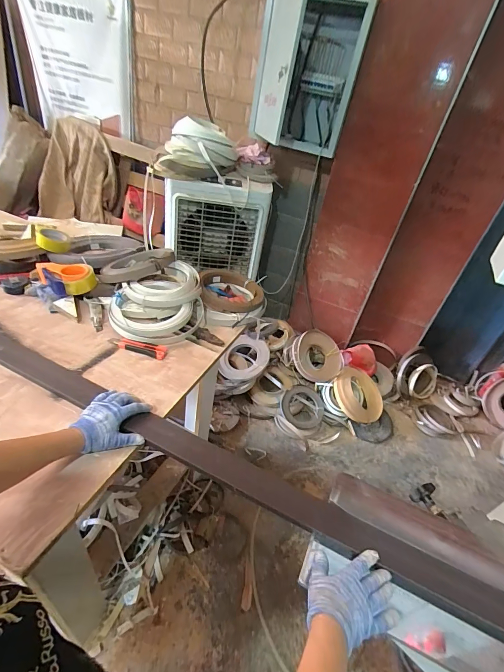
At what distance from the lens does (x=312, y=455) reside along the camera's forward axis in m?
1.52

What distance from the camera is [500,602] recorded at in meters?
0.46

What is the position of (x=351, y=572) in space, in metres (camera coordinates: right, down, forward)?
(0.142, 0.337, 0.439)

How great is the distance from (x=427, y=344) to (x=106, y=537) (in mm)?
2024

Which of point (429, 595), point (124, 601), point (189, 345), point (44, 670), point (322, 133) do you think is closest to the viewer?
point (44, 670)

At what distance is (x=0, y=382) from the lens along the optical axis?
0.67 m

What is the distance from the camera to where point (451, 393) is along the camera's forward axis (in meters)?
1.90

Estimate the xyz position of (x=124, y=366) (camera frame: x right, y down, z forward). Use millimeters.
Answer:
(-298, 74, 748)

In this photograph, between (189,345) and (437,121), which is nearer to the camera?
(189,345)

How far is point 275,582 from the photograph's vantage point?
1.11 meters

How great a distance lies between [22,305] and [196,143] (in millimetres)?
1148

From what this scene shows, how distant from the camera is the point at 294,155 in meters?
1.76

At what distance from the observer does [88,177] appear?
2349 mm

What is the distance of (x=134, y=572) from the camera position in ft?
3.44

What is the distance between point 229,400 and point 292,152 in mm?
1348

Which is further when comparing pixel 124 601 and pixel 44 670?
pixel 124 601

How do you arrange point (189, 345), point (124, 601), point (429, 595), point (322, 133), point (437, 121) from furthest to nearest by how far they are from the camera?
1. point (322, 133)
2. point (437, 121)
3. point (124, 601)
4. point (189, 345)
5. point (429, 595)

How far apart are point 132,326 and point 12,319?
0.33 metres

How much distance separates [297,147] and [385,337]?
3.828ft

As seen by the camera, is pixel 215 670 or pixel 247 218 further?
pixel 247 218

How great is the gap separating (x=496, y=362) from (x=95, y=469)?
2.16 metres

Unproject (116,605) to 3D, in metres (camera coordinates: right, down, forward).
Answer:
(-0.441, 0.881, 1.000)

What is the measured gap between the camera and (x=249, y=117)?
1.96 m
